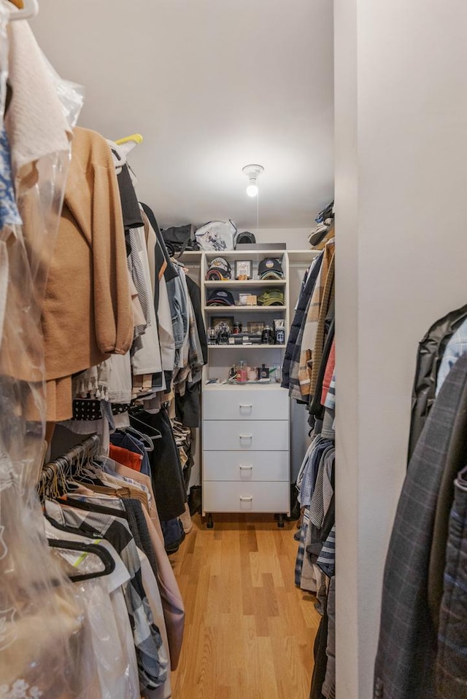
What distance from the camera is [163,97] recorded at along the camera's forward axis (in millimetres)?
1418

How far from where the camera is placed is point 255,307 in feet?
8.93

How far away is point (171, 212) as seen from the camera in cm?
263

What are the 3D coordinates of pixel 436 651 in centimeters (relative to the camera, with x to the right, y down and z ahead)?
(28, 42, 52)

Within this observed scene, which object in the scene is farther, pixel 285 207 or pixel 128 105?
pixel 285 207

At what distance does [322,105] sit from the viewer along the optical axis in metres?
1.47

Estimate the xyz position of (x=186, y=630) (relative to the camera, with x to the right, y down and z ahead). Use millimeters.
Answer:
(-209, 1251, 1656)

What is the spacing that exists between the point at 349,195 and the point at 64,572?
2.98 ft

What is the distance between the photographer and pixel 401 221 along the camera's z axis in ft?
2.39

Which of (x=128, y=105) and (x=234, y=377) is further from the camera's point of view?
(x=234, y=377)

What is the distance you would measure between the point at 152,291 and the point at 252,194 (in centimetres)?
120

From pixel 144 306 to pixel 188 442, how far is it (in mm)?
1780

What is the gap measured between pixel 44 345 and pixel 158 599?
0.71 m

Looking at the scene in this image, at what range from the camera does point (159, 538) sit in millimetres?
1077

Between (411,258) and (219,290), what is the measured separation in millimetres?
2249

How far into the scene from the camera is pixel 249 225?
9.68 feet

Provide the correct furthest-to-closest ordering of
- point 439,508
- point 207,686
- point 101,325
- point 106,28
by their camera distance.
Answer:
point 207,686 → point 106,28 → point 101,325 → point 439,508

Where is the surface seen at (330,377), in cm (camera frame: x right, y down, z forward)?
(28, 8, 106)

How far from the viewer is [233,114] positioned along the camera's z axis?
153cm

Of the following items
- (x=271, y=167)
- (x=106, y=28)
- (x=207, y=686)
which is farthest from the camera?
(x=271, y=167)

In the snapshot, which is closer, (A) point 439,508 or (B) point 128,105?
(A) point 439,508

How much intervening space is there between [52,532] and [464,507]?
74 cm

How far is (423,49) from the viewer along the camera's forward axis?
28.4 inches
